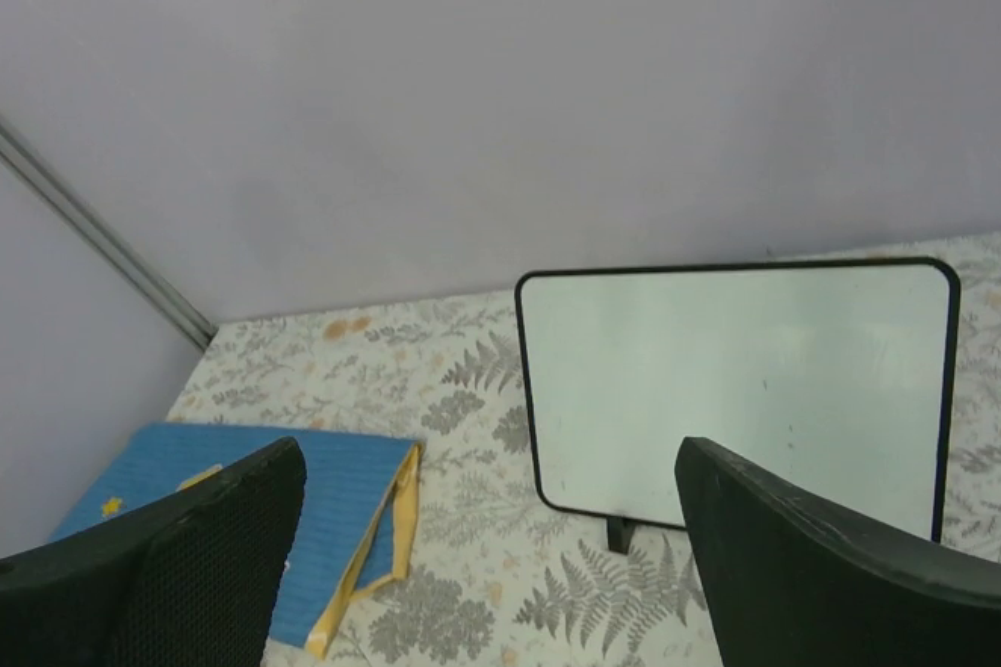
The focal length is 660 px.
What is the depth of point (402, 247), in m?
0.81
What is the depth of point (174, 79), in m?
0.68
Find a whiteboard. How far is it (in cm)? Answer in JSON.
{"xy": [780, 359], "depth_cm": 44.0}
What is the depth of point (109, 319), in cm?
90.2
